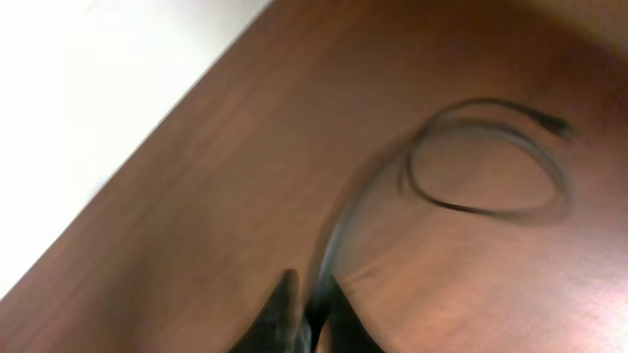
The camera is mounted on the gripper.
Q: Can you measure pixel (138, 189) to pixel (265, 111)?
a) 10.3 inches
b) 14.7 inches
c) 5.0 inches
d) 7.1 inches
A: a
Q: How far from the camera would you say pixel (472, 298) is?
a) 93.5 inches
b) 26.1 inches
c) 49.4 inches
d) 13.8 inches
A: d
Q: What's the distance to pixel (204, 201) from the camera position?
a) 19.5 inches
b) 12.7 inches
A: a
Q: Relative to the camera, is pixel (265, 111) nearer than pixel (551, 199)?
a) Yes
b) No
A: b
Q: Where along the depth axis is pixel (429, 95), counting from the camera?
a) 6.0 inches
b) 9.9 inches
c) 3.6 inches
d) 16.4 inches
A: d
